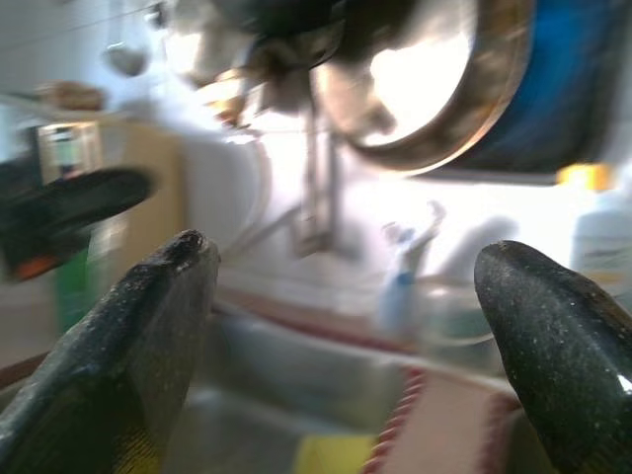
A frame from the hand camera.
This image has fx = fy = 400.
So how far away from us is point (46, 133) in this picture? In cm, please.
63.3 cm

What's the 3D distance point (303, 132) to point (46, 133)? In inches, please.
16.4 in

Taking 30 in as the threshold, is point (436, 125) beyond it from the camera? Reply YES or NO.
NO

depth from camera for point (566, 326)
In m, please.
0.066 m

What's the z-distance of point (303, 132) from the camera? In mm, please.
597 mm

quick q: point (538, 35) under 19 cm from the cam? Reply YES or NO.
NO

